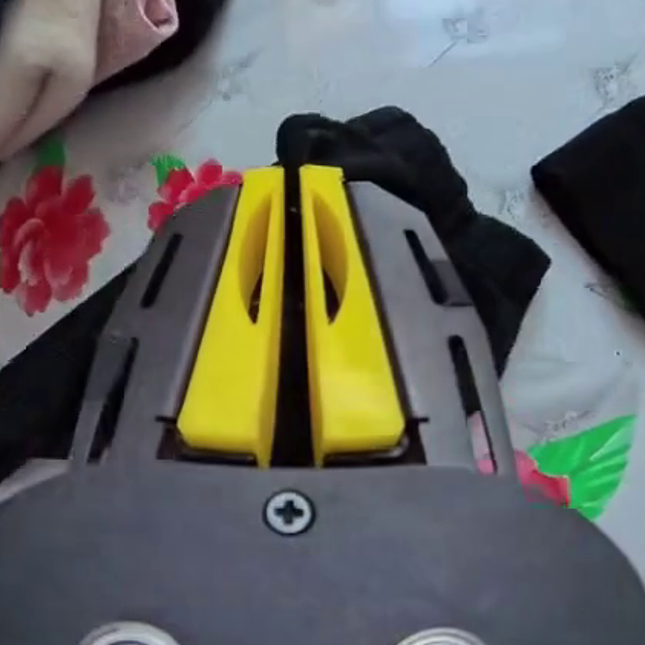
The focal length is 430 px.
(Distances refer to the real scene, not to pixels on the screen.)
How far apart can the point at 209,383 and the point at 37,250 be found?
1.150 ft

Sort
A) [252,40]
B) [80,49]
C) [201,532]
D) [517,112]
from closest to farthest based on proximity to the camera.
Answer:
1. [201,532]
2. [80,49]
3. [517,112]
4. [252,40]

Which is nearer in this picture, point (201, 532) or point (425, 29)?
point (201, 532)

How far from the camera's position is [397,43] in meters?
0.265

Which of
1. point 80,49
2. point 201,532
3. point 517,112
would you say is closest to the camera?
point 201,532

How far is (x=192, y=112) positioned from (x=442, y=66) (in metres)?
0.196

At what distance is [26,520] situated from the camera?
0.162 feet

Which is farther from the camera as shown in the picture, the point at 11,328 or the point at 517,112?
the point at 11,328

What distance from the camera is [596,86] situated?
0.232 metres

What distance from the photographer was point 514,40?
0.245 m

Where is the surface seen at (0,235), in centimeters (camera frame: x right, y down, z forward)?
(-31.0, -6.4, 34.0)

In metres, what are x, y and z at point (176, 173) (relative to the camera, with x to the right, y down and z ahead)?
(-0.110, -0.108, 0.299)

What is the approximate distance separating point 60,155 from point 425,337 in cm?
38.9

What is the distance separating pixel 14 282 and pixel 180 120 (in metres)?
0.215

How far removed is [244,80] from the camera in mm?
291

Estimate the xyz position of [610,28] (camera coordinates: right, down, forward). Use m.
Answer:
(0.224, -0.192, 0.228)

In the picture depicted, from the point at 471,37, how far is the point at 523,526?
31.0 cm

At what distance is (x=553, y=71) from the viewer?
0.784 ft

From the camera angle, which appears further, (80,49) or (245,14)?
(245,14)

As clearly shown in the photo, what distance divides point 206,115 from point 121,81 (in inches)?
3.95

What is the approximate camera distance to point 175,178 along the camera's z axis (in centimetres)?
29.8

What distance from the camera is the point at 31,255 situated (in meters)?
0.328

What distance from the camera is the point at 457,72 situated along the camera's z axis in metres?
0.254
